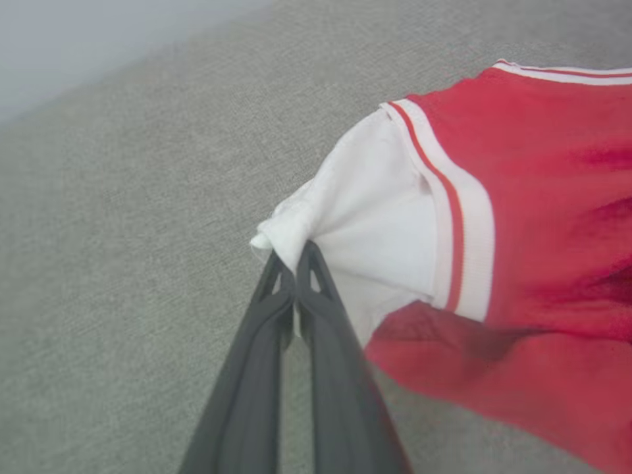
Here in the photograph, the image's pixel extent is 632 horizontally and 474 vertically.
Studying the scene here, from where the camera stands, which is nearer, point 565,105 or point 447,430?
point 447,430

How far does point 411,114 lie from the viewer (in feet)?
0.570

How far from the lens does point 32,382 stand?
163 millimetres

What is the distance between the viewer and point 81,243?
191 millimetres

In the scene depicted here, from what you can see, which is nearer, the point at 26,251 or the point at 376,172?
the point at 376,172

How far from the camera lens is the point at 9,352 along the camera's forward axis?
6.68 inches

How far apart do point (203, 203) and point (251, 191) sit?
3.0cm

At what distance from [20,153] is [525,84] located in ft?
1.193

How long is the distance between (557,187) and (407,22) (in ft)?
0.594

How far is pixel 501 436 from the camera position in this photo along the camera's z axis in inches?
5.65

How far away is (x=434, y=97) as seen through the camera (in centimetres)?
20.2

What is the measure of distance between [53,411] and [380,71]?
281mm

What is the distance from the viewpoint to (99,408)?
0.155 metres

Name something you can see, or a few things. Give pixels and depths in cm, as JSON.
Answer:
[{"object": "white sleeve", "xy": [367, 218], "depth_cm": 13.2}]

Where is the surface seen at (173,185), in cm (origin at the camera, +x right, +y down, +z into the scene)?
(-9.1, -3.2, 20.2)

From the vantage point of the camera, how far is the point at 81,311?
175 millimetres

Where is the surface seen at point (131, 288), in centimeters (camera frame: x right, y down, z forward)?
(-10.2, 2.8, 17.7)

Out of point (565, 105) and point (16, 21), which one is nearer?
point (565, 105)
